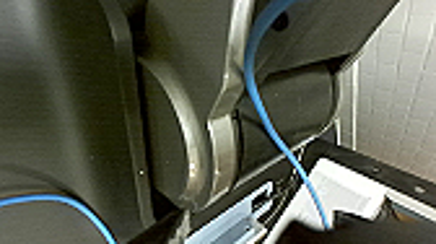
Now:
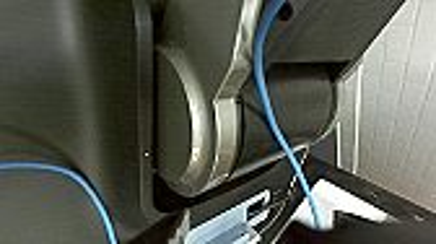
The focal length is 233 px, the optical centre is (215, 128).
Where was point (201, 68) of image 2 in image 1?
[190, 84]
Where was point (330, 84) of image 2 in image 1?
[331, 76]
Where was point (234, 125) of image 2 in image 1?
[232, 142]
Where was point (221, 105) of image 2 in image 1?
[216, 125]
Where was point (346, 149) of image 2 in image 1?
[345, 123]
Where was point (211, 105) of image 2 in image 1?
[205, 124]
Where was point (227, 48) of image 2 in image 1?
[216, 63]
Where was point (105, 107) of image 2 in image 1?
[91, 127]
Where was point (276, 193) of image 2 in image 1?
[279, 183]
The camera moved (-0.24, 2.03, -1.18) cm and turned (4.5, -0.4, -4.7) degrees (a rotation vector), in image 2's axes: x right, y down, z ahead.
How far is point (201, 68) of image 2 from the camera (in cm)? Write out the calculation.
Same point in image 1: (190, 84)
Lens distortion: small
Corrected for the turn = (190, 84) rotated by (-4.5, 0.4, 4.7) degrees = (195, 101)
Shift in y = 101 - 68 = 33 px
Pixels from centre = 101 - 128 = -27 px
Depth = (focal length * move down - pixels from centre * move ahead) / shift = (233 * 2.03 - (-27) * (-1.18)) / 33 = (472.99 - 31.86) / 33 = 441.13 / 33 = 13.4 cm
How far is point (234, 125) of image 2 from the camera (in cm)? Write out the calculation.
Same point in image 1: (232, 142)
Lens distortion: small
Corrected for the turn = (232, 142) rotated by (-4.5, 0.4, 4.7) degrees = (232, 162)
Shift in y = 162 - 125 = 37 px
Pixels from centre = 162 - 128 = 34 px
Depth = (focal length * move down - pixels from centre * move ahead) / shift = (233 * 2.03 - 34 * (-1.18)) / 37 = (472.99 - (-40.12)) / 37 = 513.11 / 37 = 13.9 cm
